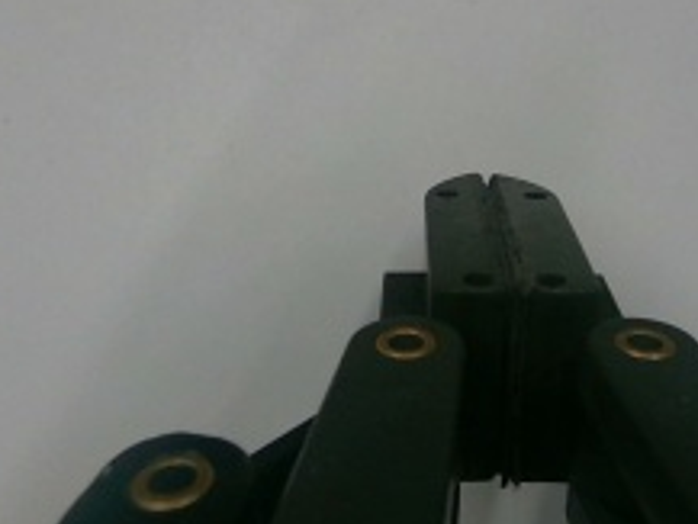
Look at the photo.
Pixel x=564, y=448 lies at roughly 79 millimetres from the camera.
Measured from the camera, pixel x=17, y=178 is 142 millimetres away.
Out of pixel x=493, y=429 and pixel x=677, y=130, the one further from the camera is pixel x=677, y=130.
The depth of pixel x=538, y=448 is 79 millimetres.
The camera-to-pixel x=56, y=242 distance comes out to 134 millimetres.
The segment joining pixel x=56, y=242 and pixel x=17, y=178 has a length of 18 millimetres.
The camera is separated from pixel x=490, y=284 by 78 millimetres.
